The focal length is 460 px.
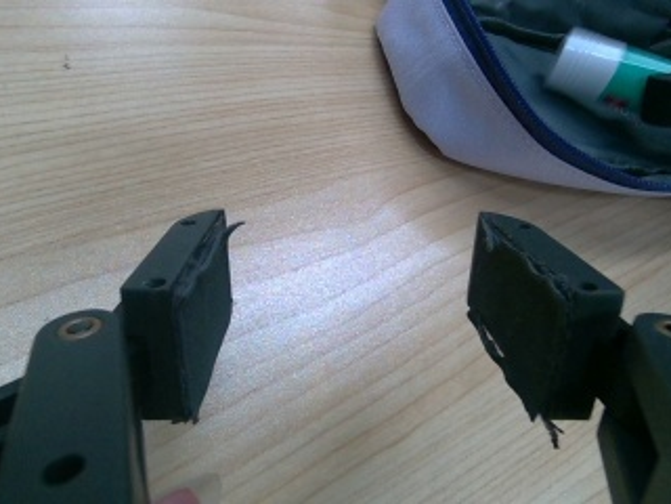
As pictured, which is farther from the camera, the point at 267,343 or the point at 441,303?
the point at 441,303

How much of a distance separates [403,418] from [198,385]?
0.071 metres

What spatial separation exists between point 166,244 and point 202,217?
0.044 ft

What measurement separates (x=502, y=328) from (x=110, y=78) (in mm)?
147

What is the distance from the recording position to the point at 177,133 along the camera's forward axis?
0.152 metres

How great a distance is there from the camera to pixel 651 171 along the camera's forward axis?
23.4 cm

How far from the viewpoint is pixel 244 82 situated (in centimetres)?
17.4

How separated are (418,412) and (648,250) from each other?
0.148 metres

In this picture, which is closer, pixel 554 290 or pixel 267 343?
pixel 554 290

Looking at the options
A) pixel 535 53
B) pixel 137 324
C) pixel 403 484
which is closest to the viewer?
pixel 137 324

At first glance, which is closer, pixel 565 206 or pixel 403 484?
pixel 403 484

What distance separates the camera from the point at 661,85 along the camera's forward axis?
202 millimetres

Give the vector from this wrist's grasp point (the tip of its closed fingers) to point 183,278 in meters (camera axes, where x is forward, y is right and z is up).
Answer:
(-0.032, -0.027, -0.009)

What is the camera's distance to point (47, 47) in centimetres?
15.0

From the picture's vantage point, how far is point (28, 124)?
0.135m

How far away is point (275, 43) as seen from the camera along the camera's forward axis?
19.1cm

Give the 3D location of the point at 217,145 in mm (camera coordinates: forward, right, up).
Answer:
(155, -41, 36)

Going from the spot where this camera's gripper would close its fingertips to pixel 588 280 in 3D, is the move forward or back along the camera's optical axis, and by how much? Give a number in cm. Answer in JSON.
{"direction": "back", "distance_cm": 3.3}

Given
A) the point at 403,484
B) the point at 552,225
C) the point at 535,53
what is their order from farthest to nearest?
the point at 535,53 > the point at 552,225 > the point at 403,484

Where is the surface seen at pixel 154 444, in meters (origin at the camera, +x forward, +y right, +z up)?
(0.107, -0.043, -0.046)

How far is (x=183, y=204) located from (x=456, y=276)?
0.096 m

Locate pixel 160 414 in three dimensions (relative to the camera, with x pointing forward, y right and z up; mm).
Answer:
(77, -30, -28)

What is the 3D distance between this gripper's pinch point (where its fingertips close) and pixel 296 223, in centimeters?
4.6

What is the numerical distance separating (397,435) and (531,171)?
11.1 centimetres

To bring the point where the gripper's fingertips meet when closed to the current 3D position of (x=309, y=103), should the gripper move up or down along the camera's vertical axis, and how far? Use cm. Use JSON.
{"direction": "up", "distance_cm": 5.4}

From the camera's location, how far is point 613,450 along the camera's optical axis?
0.228 ft

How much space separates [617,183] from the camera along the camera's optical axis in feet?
0.556
